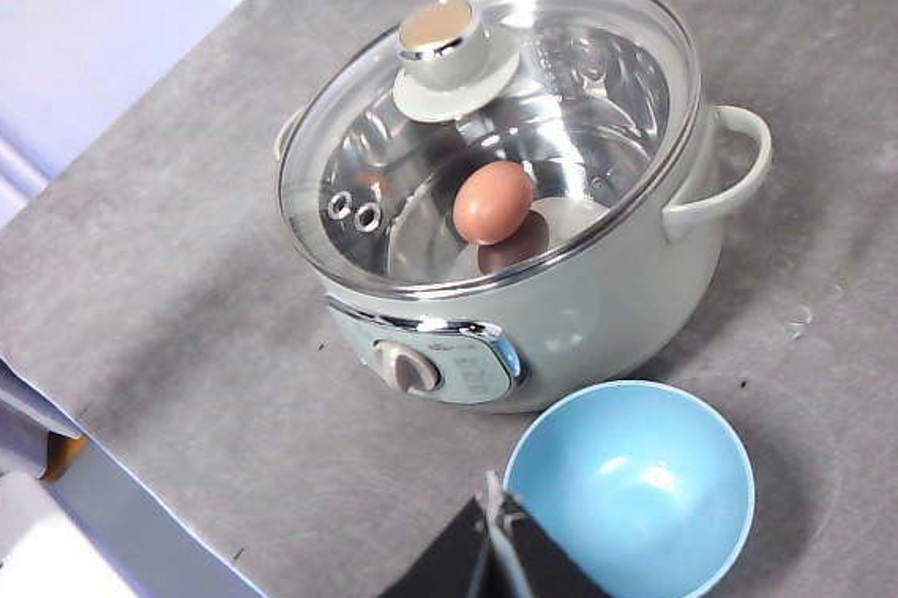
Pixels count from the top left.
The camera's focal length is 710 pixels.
How far is it from the fingertips to the bowl seen at column 630, row 491 (centimeters)? Answer: The bowl seen at column 630, row 491 is located 27 cm from the end effector's fingertips.
